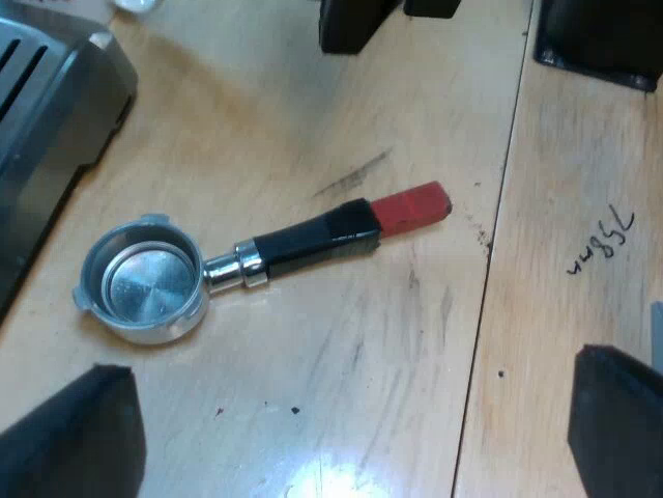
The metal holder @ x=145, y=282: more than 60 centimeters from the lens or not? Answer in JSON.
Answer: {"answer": false}
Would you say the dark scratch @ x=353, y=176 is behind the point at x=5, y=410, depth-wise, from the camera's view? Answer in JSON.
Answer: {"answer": true}
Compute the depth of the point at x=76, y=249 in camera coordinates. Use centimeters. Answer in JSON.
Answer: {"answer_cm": 35.8}
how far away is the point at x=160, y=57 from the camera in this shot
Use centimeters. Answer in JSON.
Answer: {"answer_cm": 43.6}
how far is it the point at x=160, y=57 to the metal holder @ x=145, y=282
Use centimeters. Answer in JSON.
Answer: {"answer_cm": 18.5}
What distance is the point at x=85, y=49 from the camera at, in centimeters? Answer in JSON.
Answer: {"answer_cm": 35.6}
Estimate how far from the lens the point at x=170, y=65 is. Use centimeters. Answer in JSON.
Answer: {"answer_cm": 43.4}
